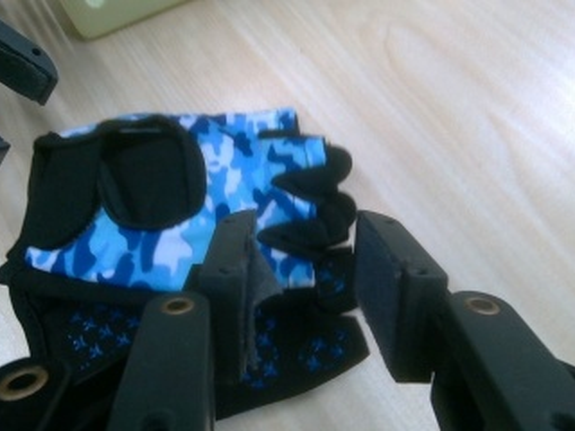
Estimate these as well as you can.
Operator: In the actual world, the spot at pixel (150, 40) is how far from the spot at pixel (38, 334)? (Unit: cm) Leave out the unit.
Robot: 15.2
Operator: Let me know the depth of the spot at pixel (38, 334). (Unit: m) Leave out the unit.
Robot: 0.106
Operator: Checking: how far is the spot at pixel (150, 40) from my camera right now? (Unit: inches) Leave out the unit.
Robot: 7.7
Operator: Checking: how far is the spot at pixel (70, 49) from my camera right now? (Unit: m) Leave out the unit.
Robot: 0.192
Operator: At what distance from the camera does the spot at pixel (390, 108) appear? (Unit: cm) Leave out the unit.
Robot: 18.3
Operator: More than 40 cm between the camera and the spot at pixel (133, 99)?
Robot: No.
